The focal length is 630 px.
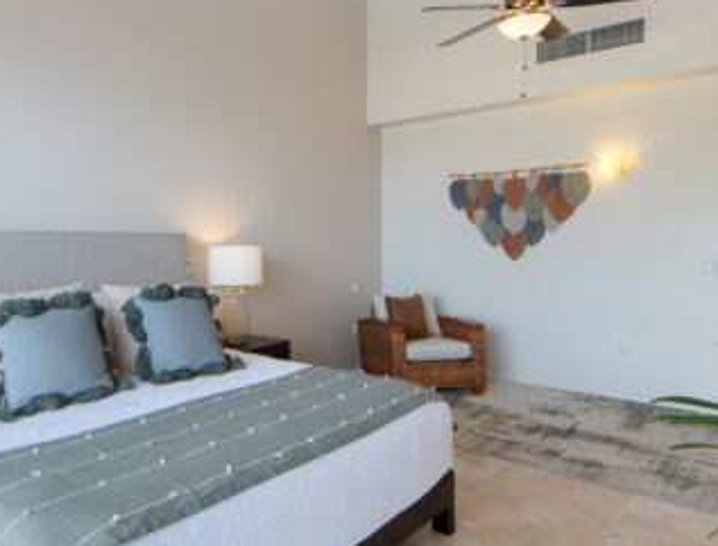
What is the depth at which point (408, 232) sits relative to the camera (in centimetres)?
621

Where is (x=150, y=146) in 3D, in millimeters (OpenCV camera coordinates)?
(-1346, -819, 3879)

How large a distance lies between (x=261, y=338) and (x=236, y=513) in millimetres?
2800

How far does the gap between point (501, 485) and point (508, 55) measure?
11.0 ft

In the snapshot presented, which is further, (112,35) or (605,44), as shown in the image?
(605,44)

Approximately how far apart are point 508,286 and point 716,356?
152 cm

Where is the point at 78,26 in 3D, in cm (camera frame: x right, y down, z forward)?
(-163, -144, 340)

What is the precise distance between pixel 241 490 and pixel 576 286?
4.21 metres

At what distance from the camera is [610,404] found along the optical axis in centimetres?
519

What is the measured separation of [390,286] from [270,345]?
235 centimetres

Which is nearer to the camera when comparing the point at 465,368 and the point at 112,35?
the point at 112,35

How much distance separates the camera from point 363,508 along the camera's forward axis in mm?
2289

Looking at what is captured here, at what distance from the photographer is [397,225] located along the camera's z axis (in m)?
6.27

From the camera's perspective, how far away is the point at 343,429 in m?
2.33

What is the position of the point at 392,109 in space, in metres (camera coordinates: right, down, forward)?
(0.27, -1.49, 5.85)

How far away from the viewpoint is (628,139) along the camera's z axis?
5.20 m

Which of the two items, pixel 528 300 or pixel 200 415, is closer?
pixel 200 415

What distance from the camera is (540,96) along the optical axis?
17.0 ft

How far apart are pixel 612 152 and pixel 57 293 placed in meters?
4.26

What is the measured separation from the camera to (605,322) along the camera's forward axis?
17.6 ft

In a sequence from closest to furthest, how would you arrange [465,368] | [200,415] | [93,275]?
[200,415] < [93,275] < [465,368]

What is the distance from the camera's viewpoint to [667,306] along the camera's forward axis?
5.15 metres

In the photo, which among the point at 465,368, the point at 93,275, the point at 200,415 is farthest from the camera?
the point at 465,368
